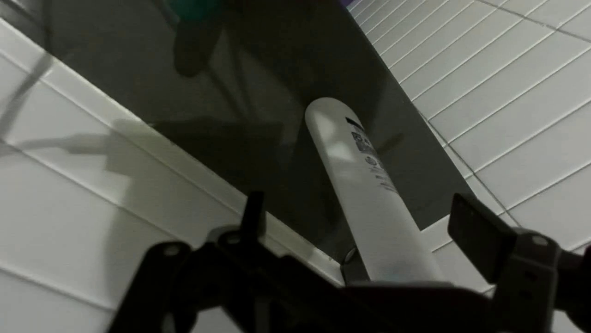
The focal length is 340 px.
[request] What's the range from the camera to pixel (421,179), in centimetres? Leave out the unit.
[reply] 44.0
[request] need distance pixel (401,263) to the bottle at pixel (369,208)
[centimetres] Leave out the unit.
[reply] 4.7
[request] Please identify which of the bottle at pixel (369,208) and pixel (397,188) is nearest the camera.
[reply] bottle at pixel (369,208)
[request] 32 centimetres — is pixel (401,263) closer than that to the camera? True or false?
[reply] true
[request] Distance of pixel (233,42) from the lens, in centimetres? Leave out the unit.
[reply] 30.1
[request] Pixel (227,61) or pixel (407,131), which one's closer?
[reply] pixel (227,61)
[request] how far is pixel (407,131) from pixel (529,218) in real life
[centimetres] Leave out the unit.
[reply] 18.2
